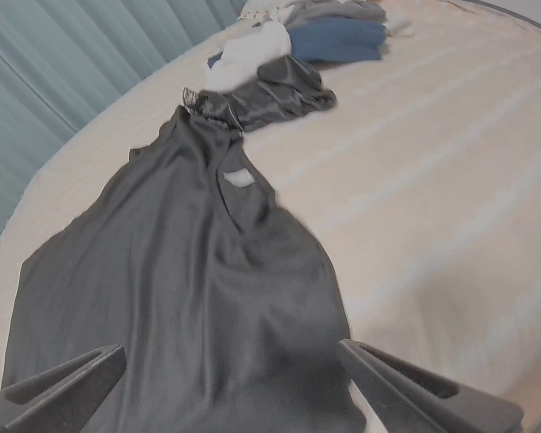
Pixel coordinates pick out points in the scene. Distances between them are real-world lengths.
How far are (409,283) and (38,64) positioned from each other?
1920 mm

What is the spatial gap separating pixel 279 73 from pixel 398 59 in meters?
0.220

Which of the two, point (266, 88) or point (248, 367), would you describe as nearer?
point (248, 367)

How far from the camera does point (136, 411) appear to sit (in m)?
0.148

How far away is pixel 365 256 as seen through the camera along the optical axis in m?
0.184

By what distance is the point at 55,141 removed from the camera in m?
1.196

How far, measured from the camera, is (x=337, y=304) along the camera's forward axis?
6.55 inches

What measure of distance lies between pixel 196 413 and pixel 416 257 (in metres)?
0.206

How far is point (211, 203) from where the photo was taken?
0.854ft

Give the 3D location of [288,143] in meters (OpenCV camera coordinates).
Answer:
(0.024, -0.092, 0.293)

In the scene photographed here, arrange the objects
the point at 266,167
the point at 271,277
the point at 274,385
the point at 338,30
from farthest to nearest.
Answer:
1. the point at 338,30
2. the point at 266,167
3. the point at 271,277
4. the point at 274,385

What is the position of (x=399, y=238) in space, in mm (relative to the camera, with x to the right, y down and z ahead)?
(107, 16, 184)

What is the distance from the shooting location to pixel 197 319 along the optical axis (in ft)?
0.611

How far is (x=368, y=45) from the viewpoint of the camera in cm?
34.0

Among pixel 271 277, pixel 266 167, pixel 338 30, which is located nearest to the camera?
pixel 271 277

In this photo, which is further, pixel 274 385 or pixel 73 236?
pixel 73 236

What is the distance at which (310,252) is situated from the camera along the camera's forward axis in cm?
19.4

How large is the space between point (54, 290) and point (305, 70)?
20.64 inches

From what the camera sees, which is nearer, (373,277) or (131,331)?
(373,277)

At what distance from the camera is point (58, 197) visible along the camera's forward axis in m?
0.526

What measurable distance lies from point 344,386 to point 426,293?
8.7 cm

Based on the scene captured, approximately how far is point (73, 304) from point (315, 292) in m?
0.329

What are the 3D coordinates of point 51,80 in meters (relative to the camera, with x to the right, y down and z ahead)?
(-1.330, -0.910, 0.947)
